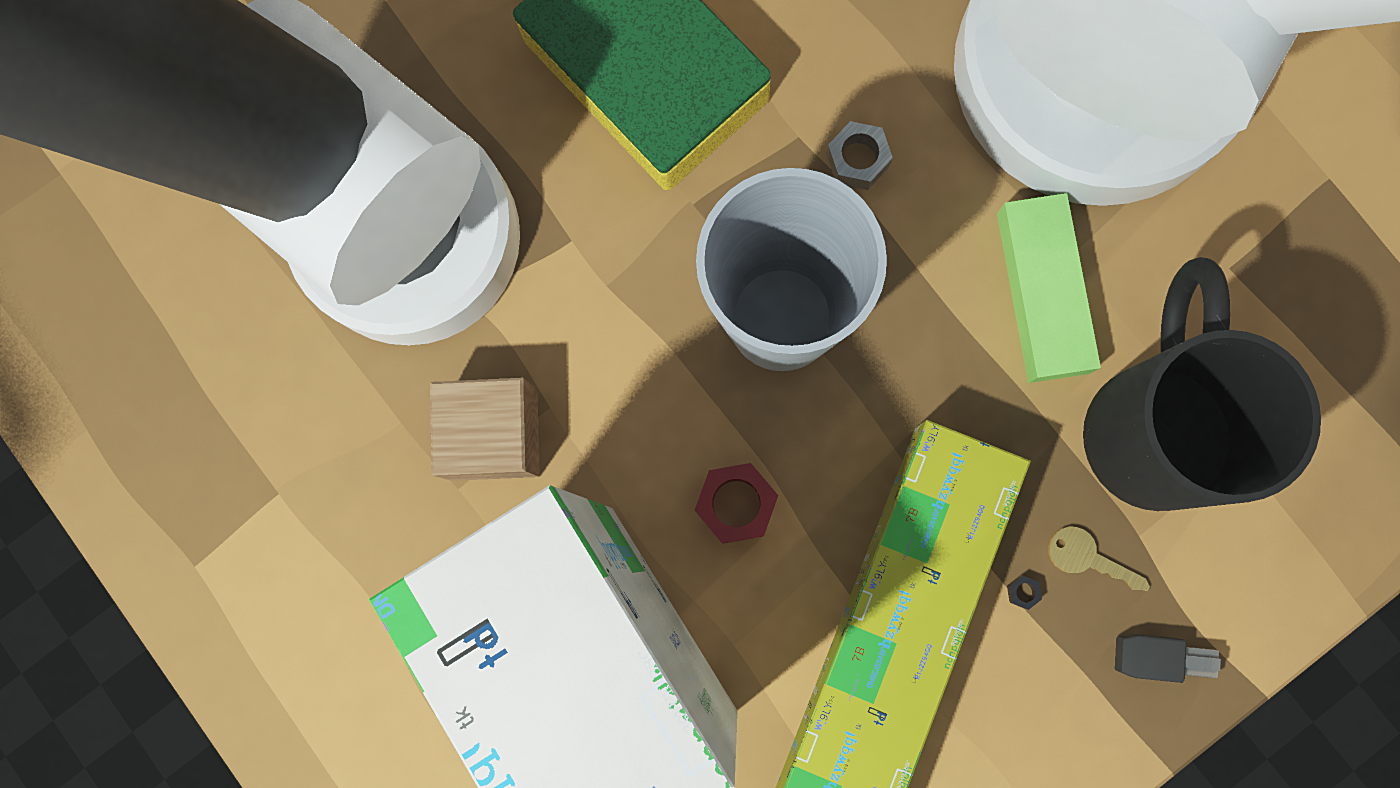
The sponge at 650,74 appears at a camera distance of 0.552 meters.
The distance between the lens and the nut at 1034,596 is 0.543 meters.
In the real scene, the plug at 1163,658 and the nut at 1034,596 are separated by 0.058 meters, point to point.
As far as I can tell, the cup at 790,265 is 0.560 meters from the camera.
